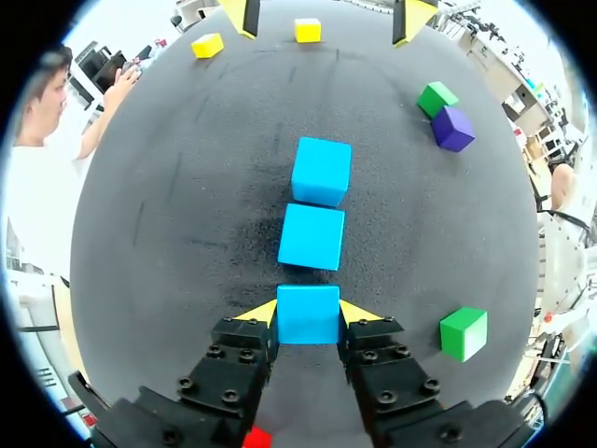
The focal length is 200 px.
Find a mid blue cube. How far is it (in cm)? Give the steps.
Location: (312, 238)
Opposite edges: (307, 267), (316, 207)
Apparent size = √((316 − 307)² + (267 − 207)²) = 61 px
Actual size ≈ 3.1 cm
Depth = focal length × actual size ÷ apparent size = 200 × 3.1 ÷ 61 = 10.2 cm
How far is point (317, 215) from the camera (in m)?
0.100
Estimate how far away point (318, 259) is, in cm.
9.6
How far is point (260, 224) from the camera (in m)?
0.127
